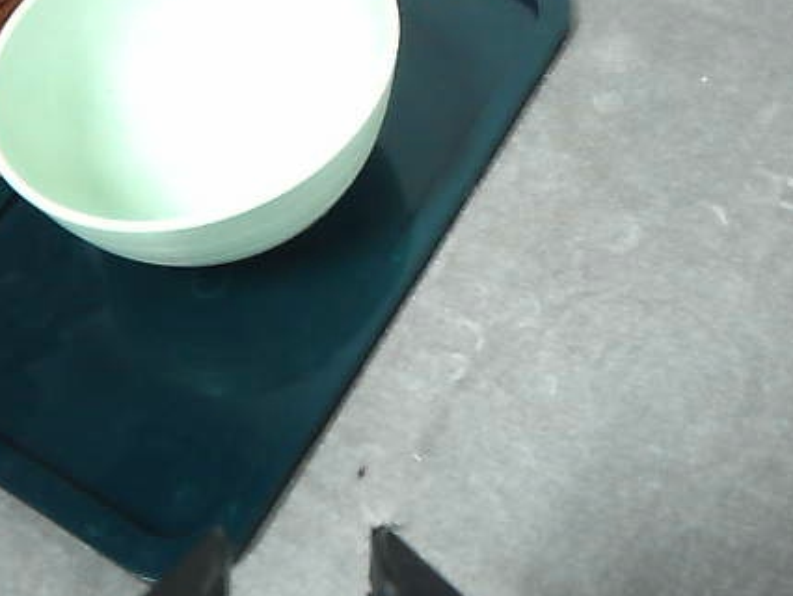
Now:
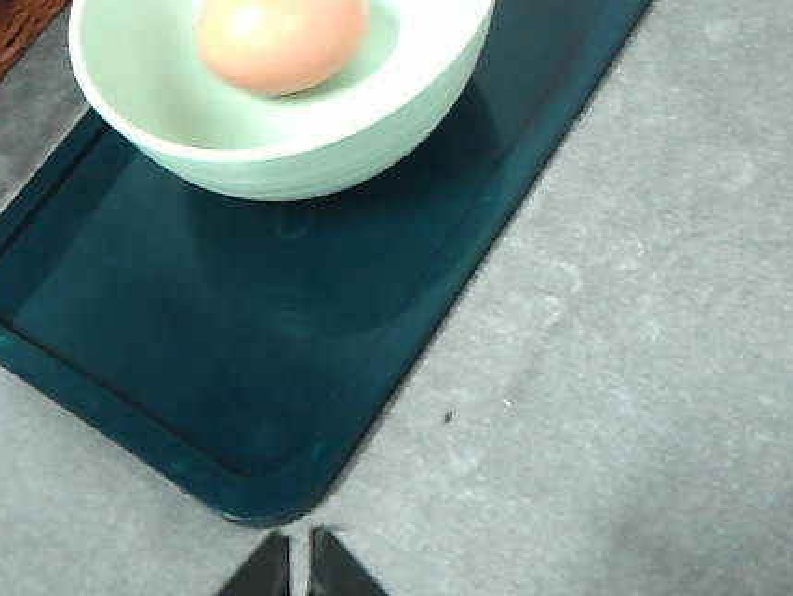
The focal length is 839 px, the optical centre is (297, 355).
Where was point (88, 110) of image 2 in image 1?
[0, 176]
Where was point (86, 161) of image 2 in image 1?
[0, 223]
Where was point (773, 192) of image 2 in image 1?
[657, 253]
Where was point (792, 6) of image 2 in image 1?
[670, 80]
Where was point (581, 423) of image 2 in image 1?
[487, 476]
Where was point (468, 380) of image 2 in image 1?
[379, 436]
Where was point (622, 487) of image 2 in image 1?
[526, 536]
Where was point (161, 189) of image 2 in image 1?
[77, 250]
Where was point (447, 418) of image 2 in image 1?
[361, 473]
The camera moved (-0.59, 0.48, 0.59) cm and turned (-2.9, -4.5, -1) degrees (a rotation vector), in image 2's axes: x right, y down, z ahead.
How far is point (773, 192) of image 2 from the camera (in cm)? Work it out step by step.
Same point in image 1: (657, 253)
Lens distortion: small
Without the rotation = (657, 253) rotated by (2.9, 4.5, 1) degrees = (743, 212)
Disparity in x = 743 - 773 = -30 px
Pixels from centre = 743 - 297 = 446 px
Depth = (focal length * move right - pixels from centre * move ahead) / disparity = (839 * (-0.59) - 446 * 0.59) / (-30) = (-495.01 - 263.14) / (-30) = -758.15 / (-30) = 25.3 cm
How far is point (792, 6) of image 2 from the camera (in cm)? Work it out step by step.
Same point in image 1: (670, 80)
Lens distortion: small
Without the rotation = (670, 80) rotated by (2.9, 4.5, 1) degrees = (765, 28)
Disparity in x = 765 - 792 = -27 px
Pixels from centre = 765 - 297 = 468 px
Depth = (focal length * move right - pixels from centre * move ahead) / disparity = (839 * (-0.59) - 468 * 0.59) / (-27) = (-495.01 - 276.12) / (-27) = -771.13 / (-27) = 28.6 cm
